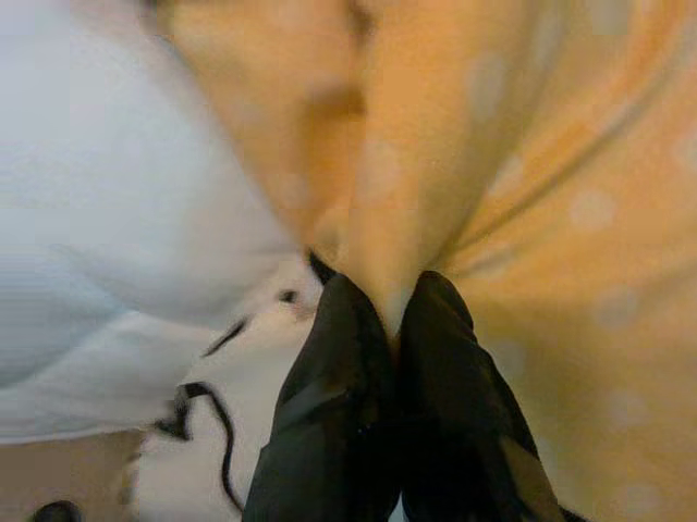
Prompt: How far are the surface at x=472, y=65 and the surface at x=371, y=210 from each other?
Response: 2.9 cm.

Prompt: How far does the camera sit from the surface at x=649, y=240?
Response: 9.5 cm.

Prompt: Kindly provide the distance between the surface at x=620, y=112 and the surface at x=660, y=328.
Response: 4.7 cm.

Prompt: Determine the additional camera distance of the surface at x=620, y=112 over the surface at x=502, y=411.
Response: 3.1 cm.

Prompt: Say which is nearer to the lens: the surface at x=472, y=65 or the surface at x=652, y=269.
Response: The surface at x=472, y=65.

